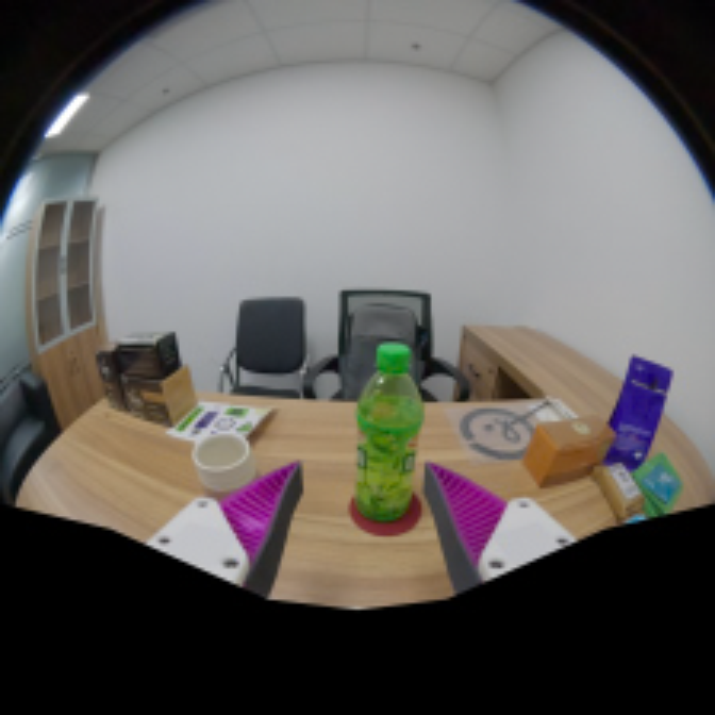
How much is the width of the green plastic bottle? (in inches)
Approx. 2.0 in.

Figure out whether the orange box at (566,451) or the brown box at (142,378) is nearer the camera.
The orange box.

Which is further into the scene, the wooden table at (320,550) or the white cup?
The white cup.

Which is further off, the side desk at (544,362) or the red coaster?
The side desk.

